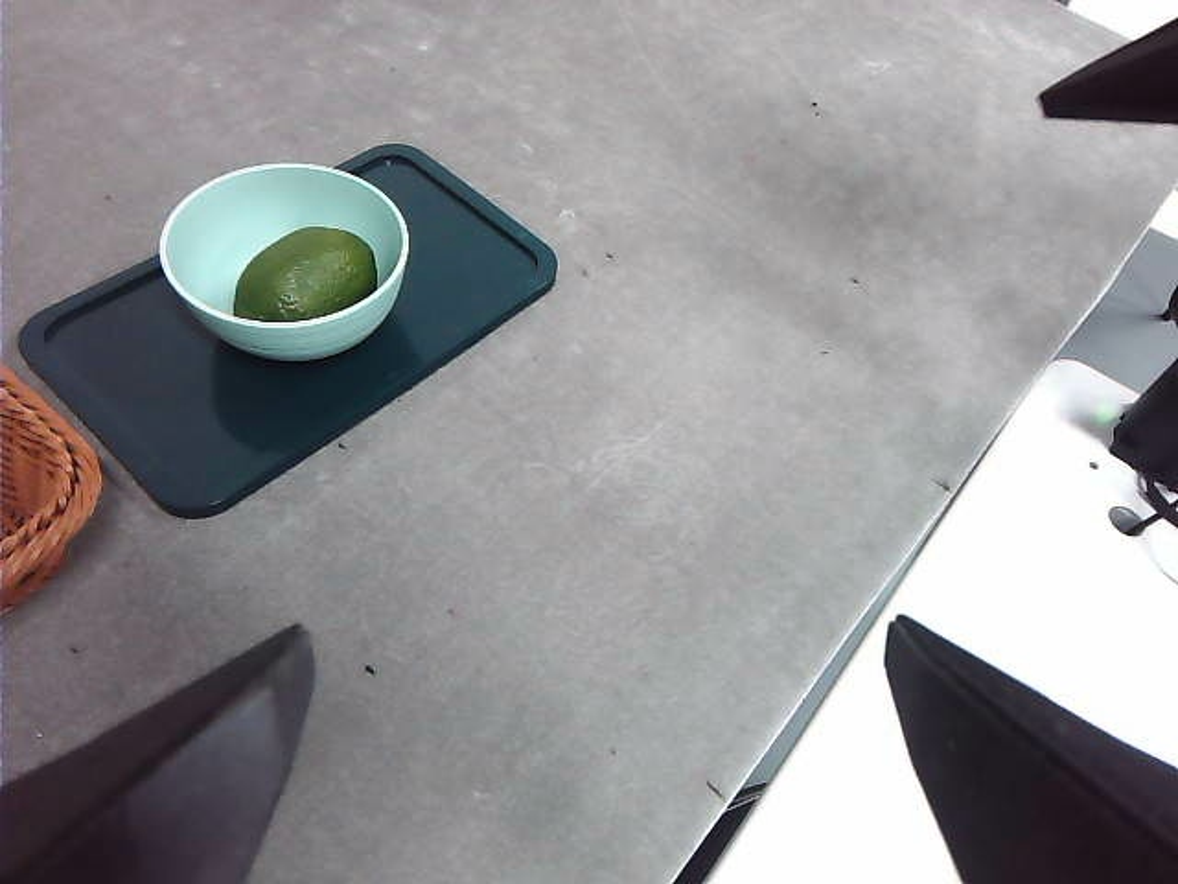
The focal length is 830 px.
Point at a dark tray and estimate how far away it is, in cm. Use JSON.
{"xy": [196, 417], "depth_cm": 43.3}
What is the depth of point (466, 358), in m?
0.483
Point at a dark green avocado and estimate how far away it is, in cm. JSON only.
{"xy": [308, 273], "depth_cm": 43.2}
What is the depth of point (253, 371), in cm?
45.5
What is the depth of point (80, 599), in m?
0.376
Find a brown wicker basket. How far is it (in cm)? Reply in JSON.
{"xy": [37, 490], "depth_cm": 36.8}
